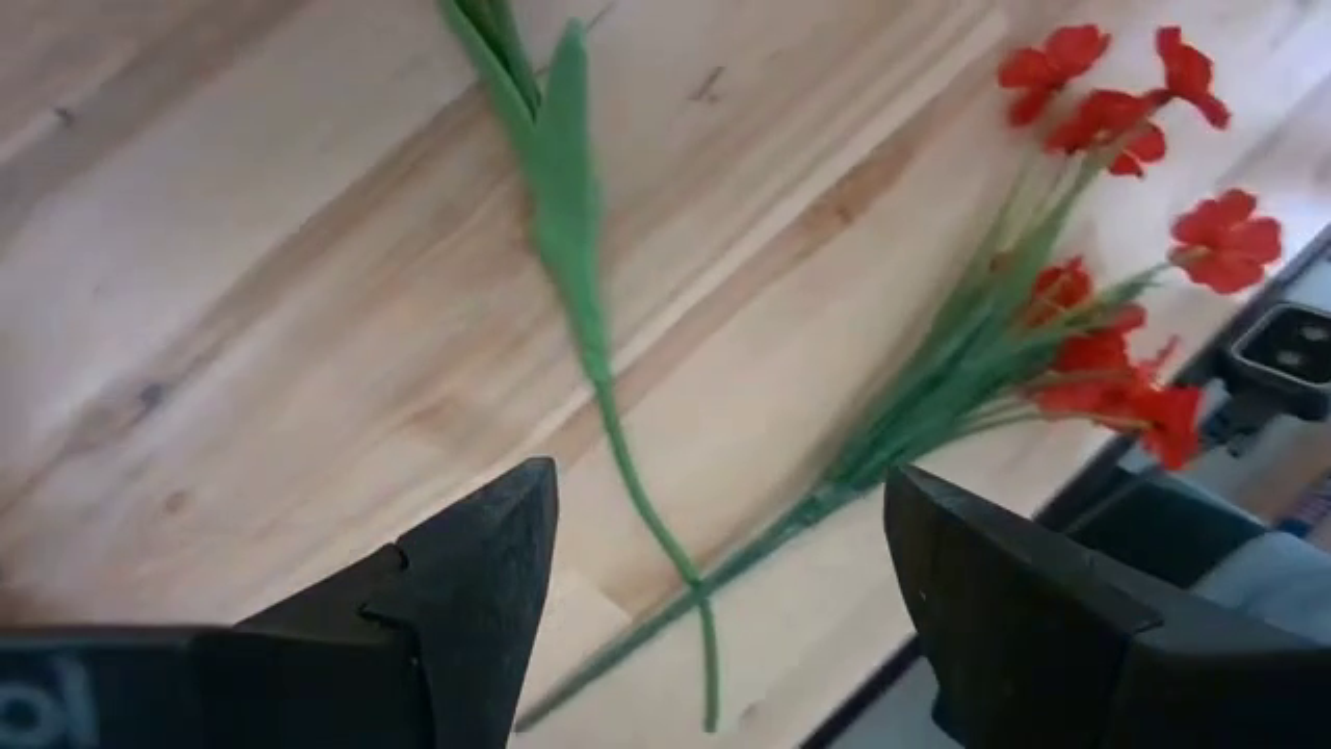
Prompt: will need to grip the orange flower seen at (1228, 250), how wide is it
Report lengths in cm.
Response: 3.2

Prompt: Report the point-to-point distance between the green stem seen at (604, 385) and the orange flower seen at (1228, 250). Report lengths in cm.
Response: 22.6

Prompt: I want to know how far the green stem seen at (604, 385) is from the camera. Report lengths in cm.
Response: 20.8

